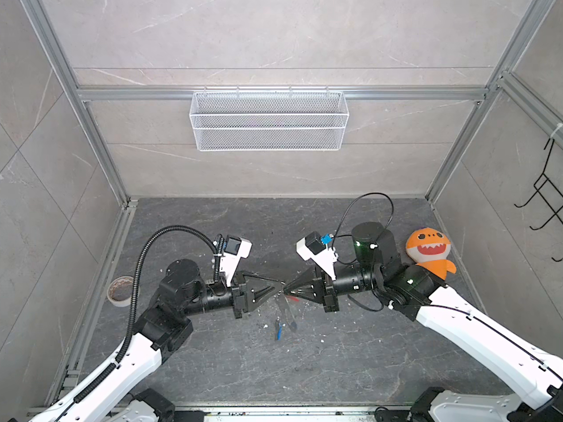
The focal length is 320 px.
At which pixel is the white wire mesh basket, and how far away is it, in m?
(320, 124), 0.901 m
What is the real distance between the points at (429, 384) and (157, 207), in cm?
102.3
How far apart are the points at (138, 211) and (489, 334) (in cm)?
109.2
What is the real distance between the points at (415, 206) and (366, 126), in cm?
39.4
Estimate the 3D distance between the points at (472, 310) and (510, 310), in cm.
57.3
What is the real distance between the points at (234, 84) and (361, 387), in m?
0.88
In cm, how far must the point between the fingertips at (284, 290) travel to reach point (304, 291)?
3.9
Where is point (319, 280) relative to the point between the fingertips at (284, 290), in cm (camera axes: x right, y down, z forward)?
6.3, -2.8, -4.7
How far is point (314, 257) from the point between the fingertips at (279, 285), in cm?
10.4
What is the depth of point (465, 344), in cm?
48.5
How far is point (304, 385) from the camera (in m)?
0.81
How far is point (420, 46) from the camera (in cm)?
85.4
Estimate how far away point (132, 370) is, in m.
0.49
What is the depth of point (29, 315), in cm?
75.6
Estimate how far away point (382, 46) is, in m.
0.85
